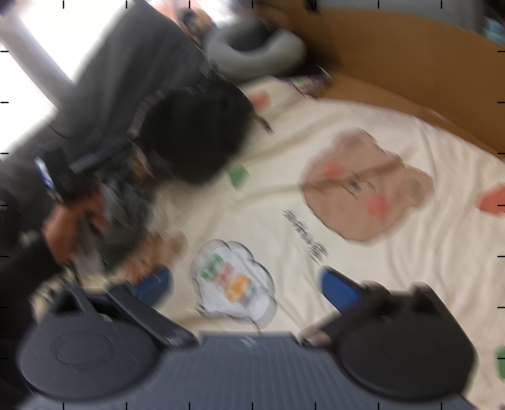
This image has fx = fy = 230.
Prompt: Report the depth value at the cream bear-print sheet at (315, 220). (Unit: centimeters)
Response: 36.0 centimetres.

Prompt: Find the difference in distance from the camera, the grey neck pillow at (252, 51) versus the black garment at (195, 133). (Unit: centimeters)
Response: 9.4 centimetres.

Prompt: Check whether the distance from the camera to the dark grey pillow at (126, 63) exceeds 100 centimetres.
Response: No.

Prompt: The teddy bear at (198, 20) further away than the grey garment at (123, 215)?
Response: Yes.

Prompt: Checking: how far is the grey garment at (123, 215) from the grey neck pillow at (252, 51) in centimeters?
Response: 56.4 centimetres.

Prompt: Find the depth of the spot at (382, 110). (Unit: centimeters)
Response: 41.0 centimetres.

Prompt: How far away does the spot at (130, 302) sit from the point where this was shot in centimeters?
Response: 7.2 centimetres.

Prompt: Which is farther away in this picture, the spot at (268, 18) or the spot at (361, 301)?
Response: The spot at (268, 18).

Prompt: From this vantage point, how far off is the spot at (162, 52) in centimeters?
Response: 53.9 centimetres.

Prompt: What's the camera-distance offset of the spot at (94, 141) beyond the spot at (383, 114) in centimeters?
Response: 19.6 centimetres.

